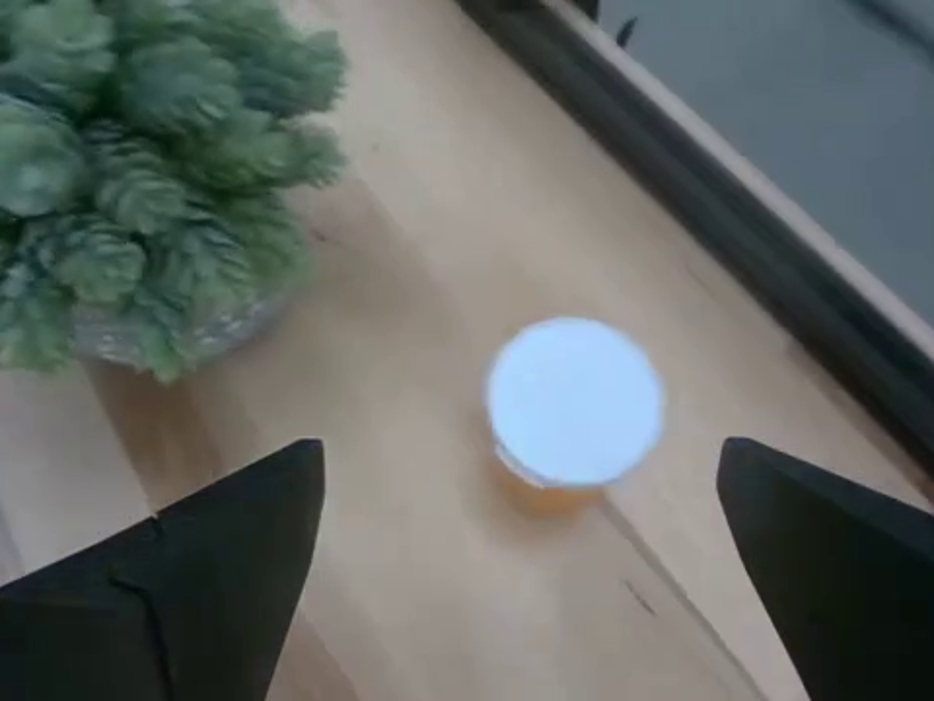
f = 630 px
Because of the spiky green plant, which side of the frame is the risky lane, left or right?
left

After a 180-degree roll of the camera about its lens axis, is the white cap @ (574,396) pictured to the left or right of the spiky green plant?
left

